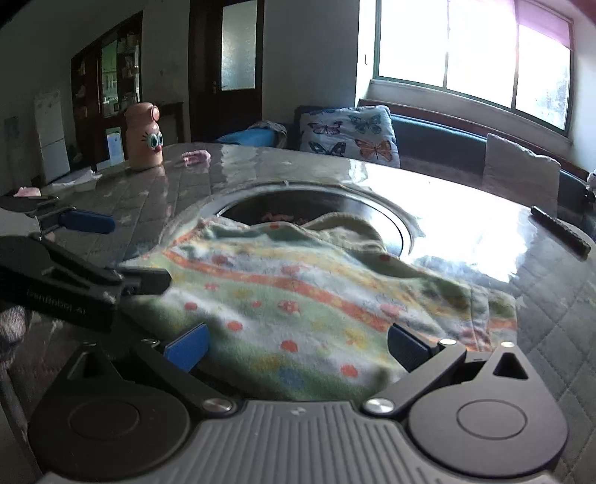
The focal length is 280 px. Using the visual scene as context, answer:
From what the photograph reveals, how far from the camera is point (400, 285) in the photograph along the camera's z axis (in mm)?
214

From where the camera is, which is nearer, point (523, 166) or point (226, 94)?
point (523, 166)

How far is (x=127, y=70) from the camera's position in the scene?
8.209ft

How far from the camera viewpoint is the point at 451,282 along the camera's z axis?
0.211 metres

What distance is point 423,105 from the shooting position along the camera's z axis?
203.2 cm

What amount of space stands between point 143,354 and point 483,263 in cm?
33.2

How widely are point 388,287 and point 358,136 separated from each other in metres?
1.584

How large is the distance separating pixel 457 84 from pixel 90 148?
5284mm

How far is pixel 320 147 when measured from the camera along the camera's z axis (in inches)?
62.01

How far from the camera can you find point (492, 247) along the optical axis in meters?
0.303

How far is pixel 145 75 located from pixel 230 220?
3.354m

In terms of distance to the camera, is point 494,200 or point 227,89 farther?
point 227,89

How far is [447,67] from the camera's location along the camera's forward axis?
72.62 inches

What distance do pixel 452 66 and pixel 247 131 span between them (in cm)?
204.4

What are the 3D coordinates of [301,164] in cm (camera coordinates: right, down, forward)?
(0.7, -19.3, 54.8)

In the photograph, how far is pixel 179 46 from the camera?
6.672 feet

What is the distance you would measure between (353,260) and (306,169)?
0.333 meters

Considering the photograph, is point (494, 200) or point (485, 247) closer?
point (485, 247)

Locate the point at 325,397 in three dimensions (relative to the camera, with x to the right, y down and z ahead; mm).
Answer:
(15, 73, 133)

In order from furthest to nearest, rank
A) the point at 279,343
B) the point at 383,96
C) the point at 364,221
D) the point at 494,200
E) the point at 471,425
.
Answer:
1. the point at 383,96
2. the point at 494,200
3. the point at 364,221
4. the point at 279,343
5. the point at 471,425

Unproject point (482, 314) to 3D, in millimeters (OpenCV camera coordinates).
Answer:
(146, 44, 181)

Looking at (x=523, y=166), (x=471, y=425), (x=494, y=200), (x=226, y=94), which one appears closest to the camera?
(x=471, y=425)

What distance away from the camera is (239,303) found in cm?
18.4
